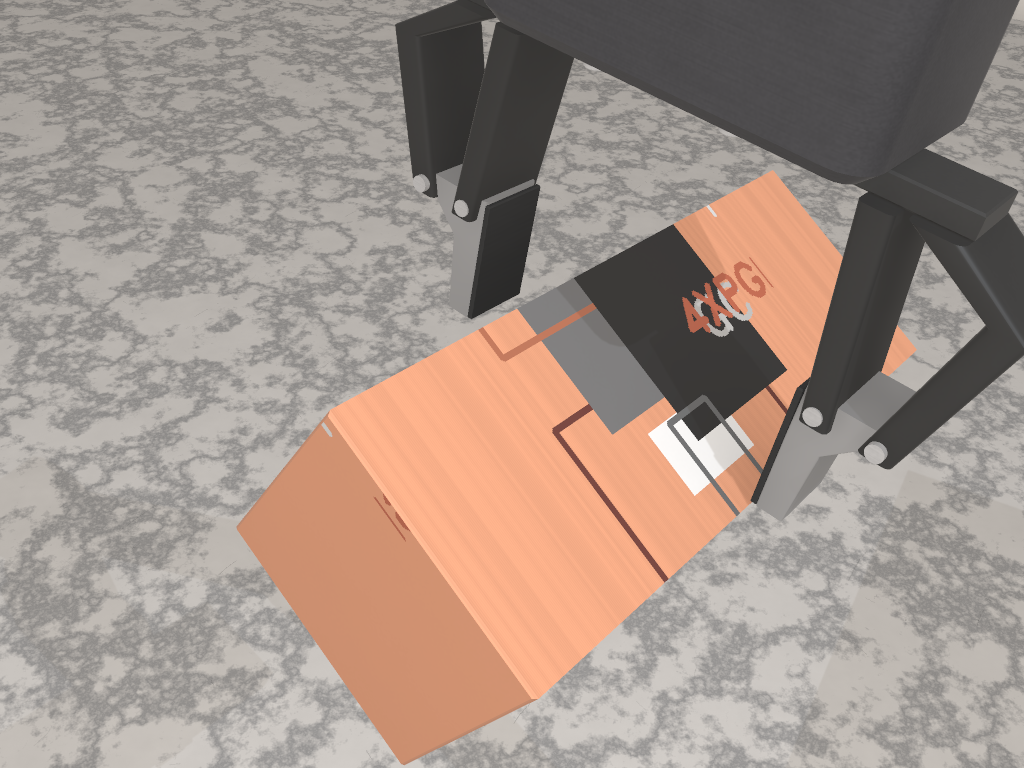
Query: How far does the box at x=548, y=468 lie from the point of view of this shot? In metres, please.
Result: Around 0.239 meters.
Query: How far does pixel x=650, y=193 lie from the point of view of this shot? In metres, please.
Result: Around 2.121 meters.
Query: How far does pixel x=310, y=275 lie from the point of view of this shot? In metres, please.
Result: Around 1.823 meters.
Query: How far does pixel x=283, y=453 lie from the point of view of this shot? In metres, please.
Result: Around 1.460 meters.
Query: How far does pixel x=493, y=365 lie from the point of view of this shot? In metres, please.
Result: Around 0.245 meters.
Query: How far does pixel x=163, y=341 lie from the point of view of this shot? In metres, please.
Result: Around 1.652 meters.
Query: Is the gap between the camera and pixel x=411, y=648 smaller than 0.094 meters? Yes or no?
Result: No.
